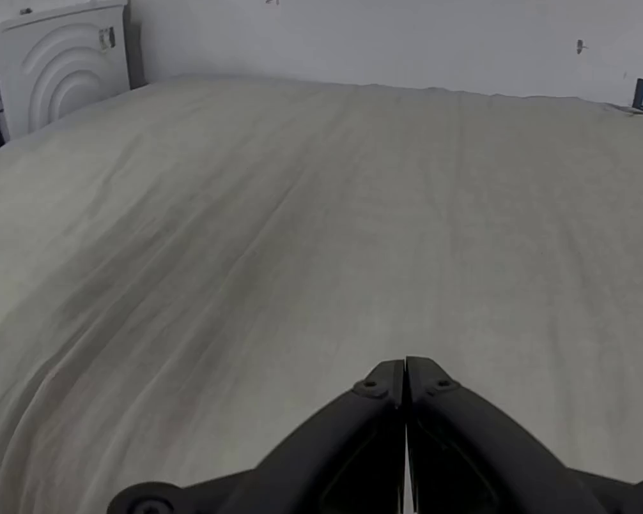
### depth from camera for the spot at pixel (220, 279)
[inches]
12.0 inches

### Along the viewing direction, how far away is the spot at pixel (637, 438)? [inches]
5.8 inches

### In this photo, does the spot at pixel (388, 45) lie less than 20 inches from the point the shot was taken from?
nope

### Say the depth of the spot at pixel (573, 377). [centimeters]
19.3 centimeters

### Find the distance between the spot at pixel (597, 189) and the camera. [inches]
14.5 inches

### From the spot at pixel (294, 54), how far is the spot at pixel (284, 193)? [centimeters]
86.8 centimeters

